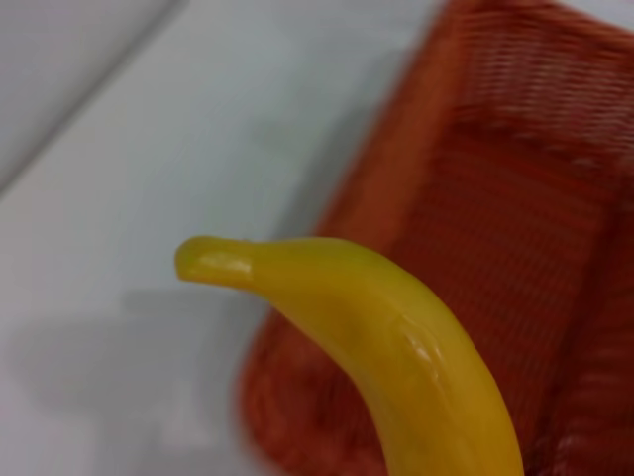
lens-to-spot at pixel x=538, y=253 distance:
43.0 centimetres
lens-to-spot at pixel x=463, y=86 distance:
45.6 centimetres
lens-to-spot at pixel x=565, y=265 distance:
42.7 centimetres
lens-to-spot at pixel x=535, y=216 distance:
44.2 centimetres
